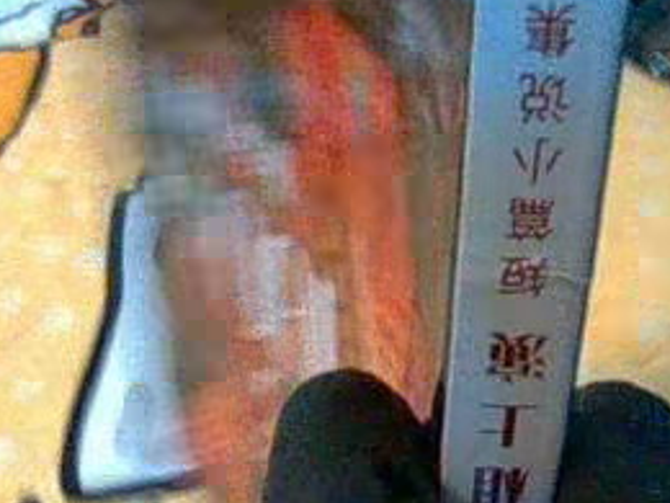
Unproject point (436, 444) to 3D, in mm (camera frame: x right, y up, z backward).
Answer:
(7, -14, -75)

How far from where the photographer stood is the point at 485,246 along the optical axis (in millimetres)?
67

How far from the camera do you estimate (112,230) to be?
1.310 ft

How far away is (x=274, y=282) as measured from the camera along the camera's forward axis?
0.18 metres

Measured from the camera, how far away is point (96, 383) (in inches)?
13.24

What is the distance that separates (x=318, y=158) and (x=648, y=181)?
26.5cm

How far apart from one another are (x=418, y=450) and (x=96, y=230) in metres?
0.34

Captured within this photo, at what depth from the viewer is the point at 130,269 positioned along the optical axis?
37.8cm

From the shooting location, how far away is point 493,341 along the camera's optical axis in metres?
0.07

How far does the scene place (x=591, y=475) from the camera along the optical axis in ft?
0.24

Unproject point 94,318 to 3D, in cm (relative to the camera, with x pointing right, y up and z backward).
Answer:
(-8.2, -2.4, -36.2)

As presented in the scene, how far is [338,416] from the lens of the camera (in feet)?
0.26

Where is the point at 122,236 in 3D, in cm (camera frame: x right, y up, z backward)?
(-7.8, 0.5, -39.4)

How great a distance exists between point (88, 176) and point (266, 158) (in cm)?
28.8

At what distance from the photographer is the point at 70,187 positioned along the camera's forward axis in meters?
0.44
